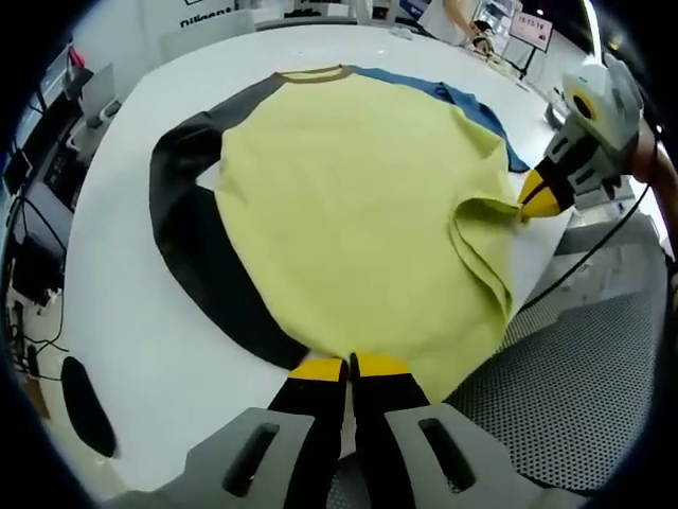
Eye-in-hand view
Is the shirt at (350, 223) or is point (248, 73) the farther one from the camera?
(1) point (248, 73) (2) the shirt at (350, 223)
1
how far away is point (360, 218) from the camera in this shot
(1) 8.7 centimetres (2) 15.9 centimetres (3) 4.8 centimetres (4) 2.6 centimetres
2
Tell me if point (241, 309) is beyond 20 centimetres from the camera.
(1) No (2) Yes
1
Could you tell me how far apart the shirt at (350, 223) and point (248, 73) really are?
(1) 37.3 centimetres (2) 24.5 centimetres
1
